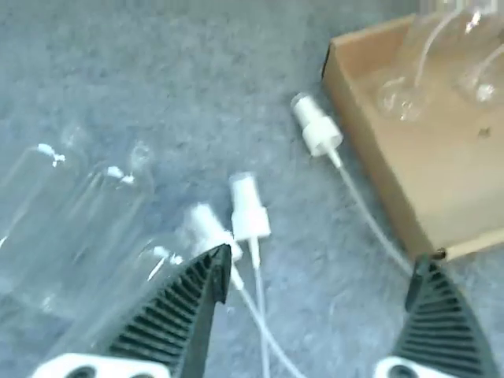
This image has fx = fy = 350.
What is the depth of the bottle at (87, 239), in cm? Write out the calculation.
Actual span: about 11.8 cm
Endpoints: (41, 310), (148, 150)
Span in the image = sqrt((148 - 41)^2 + (310 - 150)^2) = 192 px
Distance = focal length * actual span / span in the image = 350 * 11.8 / 192 = 21.5 cm
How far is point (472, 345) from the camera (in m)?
0.08
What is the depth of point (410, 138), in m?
0.24
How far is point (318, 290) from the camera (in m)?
0.21
